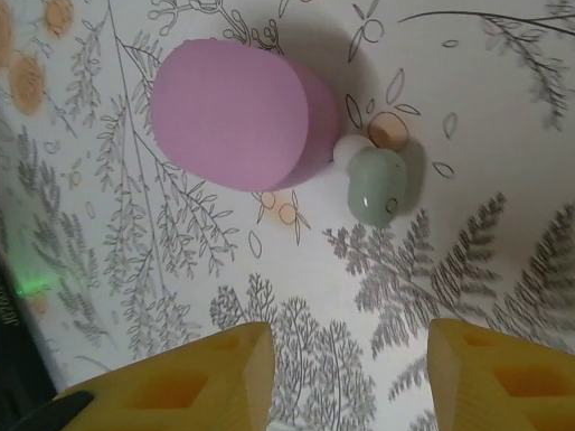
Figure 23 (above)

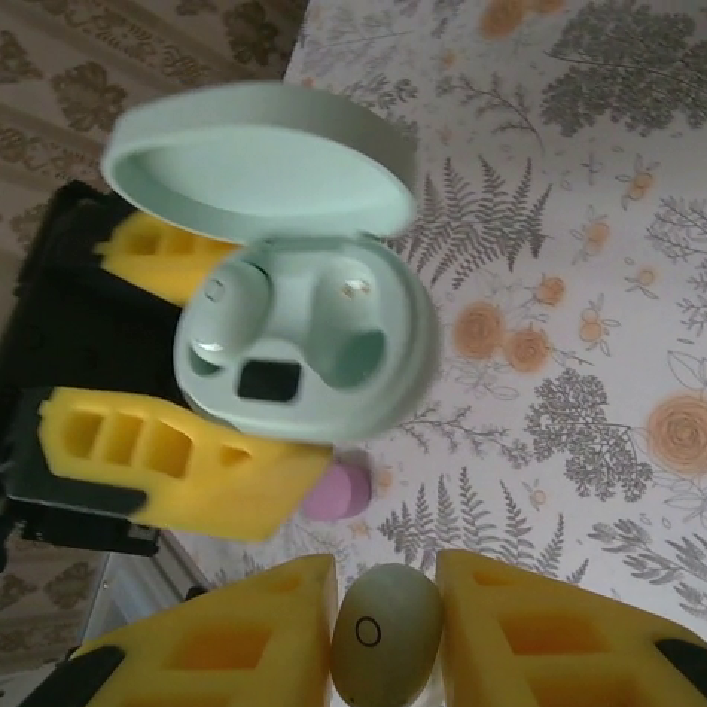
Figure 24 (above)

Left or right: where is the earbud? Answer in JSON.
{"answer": "left"}
